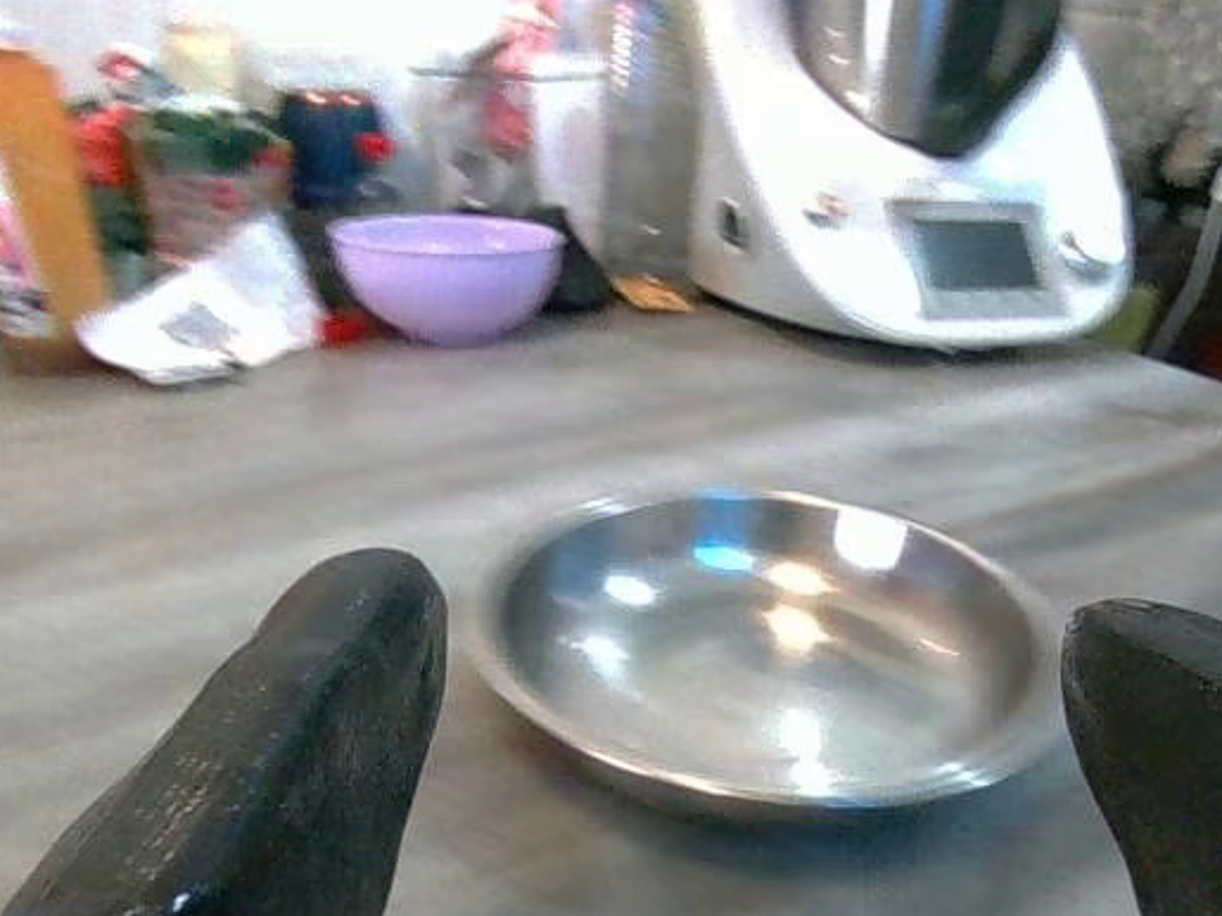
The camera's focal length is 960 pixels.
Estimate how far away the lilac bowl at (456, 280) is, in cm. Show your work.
Actual size ≈ 13.0 cm
Edge pixels: (345, 280), (556, 280)
Size in the image = 556 - 345 = 211 px
Depth = focal length × actual size / size in the image = 960 × 13.0 / 211 = 59.1 cm
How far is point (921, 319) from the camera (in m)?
0.613
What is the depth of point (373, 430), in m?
0.465
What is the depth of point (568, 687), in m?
0.263
